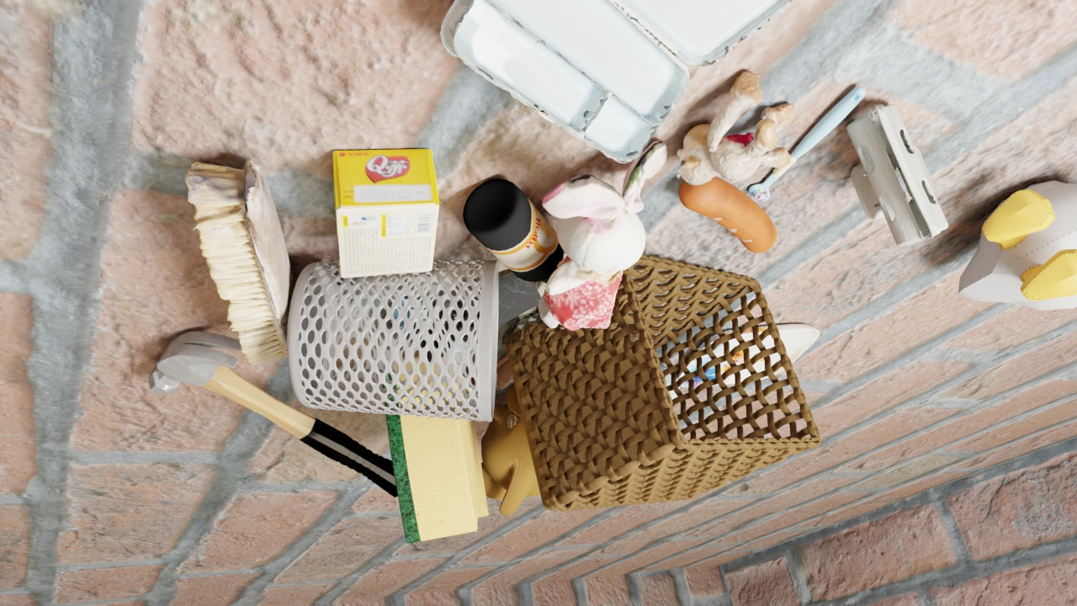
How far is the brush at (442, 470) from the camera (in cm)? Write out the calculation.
Edges: (430, 417), (448, 536)
Actual size across the view ~ 14.6 cm
Apparent size = sqrt((448 - 430)**2 + (536 - 417)**2) = 120 px
Focal length ~ 770 px
Depth = focal length * actual size / apparent size = 770 * 14.6 / 120 = 93.7 cm
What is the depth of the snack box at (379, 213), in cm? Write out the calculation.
Edges: (388, 148), (388, 275)
Actual size across the view ~ 10.9 cm
Apparent size = 275 - 148 = 127 px
Depth = focal length * actual size / apparent size = 770 * 10.9 / 127 = 66.1 cm
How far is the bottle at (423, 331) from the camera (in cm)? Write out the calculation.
Edges: (380, 325), (478, 325)
Actual size across the view ~ 11.4 cm
Apparent size = 478 - 380 = 98 px
Depth = focal length * actual size / apparent size = 770 * 11.4 / 98 = 89.6 cm
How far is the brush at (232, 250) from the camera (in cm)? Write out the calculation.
Edges: (217, 164), (269, 361)
Actual size across the view ~ 18.2 cm
Apparent size = sqrt((269 - 217)**2 + (361 - 164)**2) = 204 px
Depth = focal length * actual size / apparent size = 770 * 18.2 / 204 = 68.7 cm
